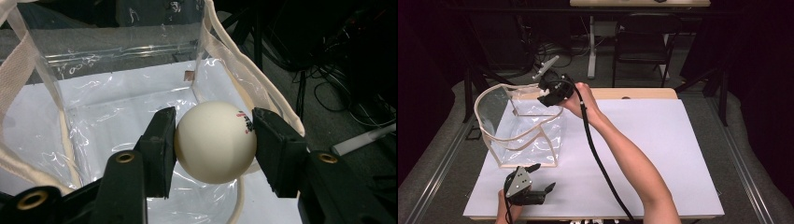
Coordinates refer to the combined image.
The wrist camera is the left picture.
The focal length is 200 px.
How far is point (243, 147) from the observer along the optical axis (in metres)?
0.089

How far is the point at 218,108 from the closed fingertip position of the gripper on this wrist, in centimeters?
1.7

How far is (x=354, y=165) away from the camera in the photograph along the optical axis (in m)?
1.212

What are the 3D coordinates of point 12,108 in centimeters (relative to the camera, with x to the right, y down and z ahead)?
(-29.7, -0.7, 32.4)

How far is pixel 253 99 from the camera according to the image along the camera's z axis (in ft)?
0.804

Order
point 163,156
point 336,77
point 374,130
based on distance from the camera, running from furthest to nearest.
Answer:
point 336,77 > point 374,130 > point 163,156

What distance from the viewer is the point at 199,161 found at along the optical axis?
0.089 m

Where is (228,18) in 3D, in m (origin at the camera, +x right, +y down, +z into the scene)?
(0.211, -0.620, 1.327)

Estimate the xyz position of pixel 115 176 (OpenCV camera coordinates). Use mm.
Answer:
(-25, 20, 62)

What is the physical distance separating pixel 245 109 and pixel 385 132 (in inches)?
53.26

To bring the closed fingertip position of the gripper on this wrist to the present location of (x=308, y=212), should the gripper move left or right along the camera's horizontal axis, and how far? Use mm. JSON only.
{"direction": "right", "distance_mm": 29}

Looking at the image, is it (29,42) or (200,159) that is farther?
(29,42)

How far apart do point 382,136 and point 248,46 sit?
1.066m

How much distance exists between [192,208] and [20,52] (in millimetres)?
285

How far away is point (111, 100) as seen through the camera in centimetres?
36.9

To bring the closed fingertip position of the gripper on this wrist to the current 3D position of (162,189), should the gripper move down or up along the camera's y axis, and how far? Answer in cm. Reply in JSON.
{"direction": "down", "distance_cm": 2.2}

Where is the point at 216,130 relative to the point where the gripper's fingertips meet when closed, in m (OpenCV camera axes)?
(0.000, 0.000, -0.022)

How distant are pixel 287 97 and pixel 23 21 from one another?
1.421 meters

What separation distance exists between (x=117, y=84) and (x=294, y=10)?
4.189 feet

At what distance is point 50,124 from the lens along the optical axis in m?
0.324

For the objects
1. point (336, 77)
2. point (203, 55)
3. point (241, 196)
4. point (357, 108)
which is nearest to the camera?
point (241, 196)

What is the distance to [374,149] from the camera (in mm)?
1311

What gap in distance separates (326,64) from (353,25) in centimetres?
31.1

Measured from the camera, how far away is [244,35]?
142.7 cm

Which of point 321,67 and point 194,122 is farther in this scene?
point 321,67

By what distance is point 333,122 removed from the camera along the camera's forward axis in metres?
1.355

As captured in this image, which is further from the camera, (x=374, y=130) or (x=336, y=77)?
(x=336, y=77)
